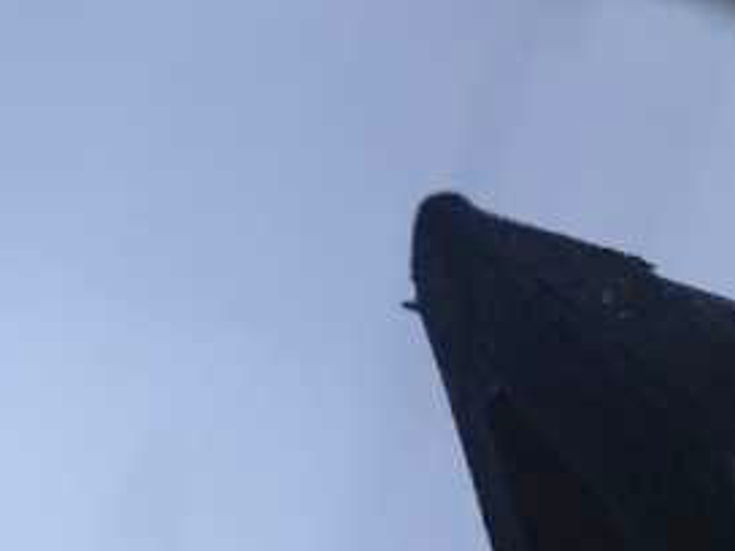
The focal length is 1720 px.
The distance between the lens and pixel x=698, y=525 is 105 mm.
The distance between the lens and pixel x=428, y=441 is 255 mm.
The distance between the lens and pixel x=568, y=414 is 125 mm.
